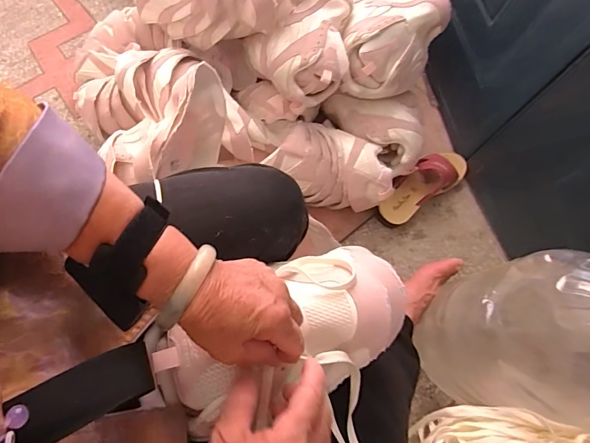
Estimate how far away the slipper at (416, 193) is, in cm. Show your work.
Edge pixels: (379, 217), (461, 156)
Real span parallel to the image plane ≈ 21.2 cm
Apparent span = sqrt((461 - 379)^2 + (217 - 156)^2) = 102 px
Focal length ≈ 390 px
Depth = focal length * real span / apparent span = 390 * 21.2 / 102 = 81.1 cm
